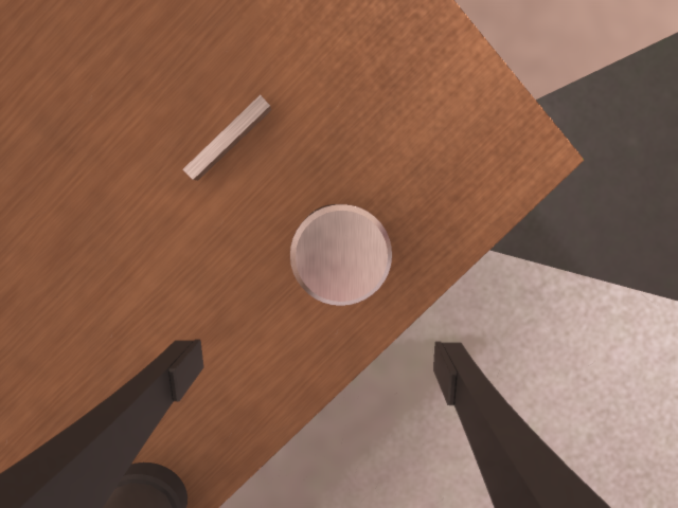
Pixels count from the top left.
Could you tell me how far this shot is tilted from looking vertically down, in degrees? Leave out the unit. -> 9
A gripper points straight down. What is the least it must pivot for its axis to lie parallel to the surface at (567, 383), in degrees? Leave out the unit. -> 0
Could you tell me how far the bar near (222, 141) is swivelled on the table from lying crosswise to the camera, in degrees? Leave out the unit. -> 43
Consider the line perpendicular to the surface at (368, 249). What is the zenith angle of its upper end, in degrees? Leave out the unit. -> 0
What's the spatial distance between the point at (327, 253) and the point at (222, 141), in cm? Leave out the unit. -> 16.3
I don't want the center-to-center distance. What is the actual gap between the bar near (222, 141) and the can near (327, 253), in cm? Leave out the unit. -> 9.7
